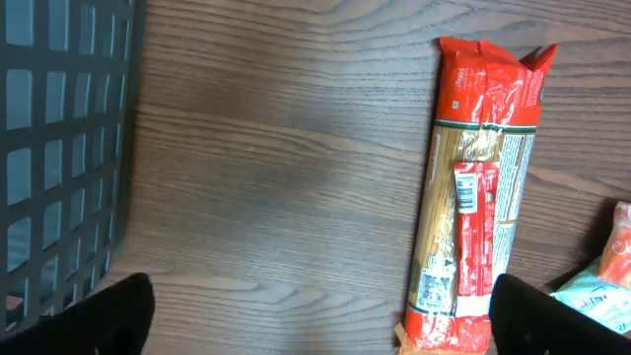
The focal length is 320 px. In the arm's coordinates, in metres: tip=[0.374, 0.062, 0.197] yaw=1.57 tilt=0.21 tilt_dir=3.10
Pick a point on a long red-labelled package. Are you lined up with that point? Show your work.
Long red-labelled package: pixel (491, 85)
Where the gripper would land: (313, 160)
Offset right in the picture ≈ 0.137 m
Offset up in the picture ≈ 0.067 m
Picture right, in the arm's axes = (cos(yaw), sin(yaw)) = (cos(1.57), sin(1.57)) = (0.001, 1.000)
Picture up, in the arm's axes = (-sin(yaw), cos(yaw)) = (-1.000, 0.001)
Move = offset right × picture right + offset up × picture up = 0.137 × (0.001, 1.000) + 0.067 × (-1.000, 0.001) = (-0.067, 0.137) m
Goal = tip + move = (0.374, 0.062) + (-0.067, 0.137) = (0.307, 0.199) m
Length of the move = √((-0.067)² + 0.137²) = 0.153 m
Lined up (within 0.02 m)? 0.153 ≥ 0.02, so no
